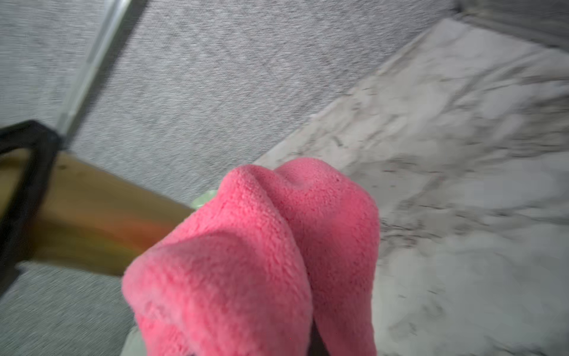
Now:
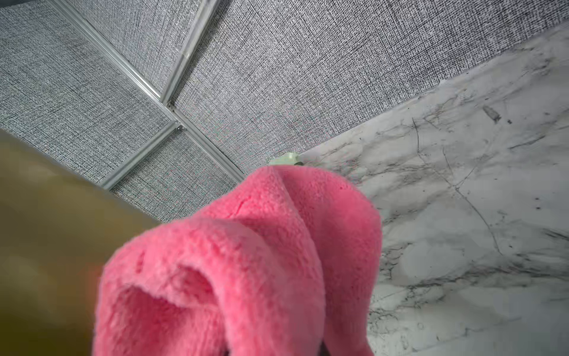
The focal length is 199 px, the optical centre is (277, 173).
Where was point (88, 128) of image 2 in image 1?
out of view
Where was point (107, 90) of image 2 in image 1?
out of view
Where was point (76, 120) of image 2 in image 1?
out of view
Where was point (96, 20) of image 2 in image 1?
out of view
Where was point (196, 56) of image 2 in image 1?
[85, 110]
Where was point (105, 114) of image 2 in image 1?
out of view
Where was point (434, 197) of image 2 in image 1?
hidden
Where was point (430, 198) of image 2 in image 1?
hidden
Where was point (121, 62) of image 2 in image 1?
out of view
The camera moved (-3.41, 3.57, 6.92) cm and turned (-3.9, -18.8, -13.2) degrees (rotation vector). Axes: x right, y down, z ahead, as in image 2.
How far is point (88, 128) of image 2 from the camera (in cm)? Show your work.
Match in image 1: out of view, so can't triangulate
Depth ≈ 65.8 cm
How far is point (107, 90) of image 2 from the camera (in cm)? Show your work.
Match in image 1: out of view, so can't triangulate
Depth ≈ 71.4 cm
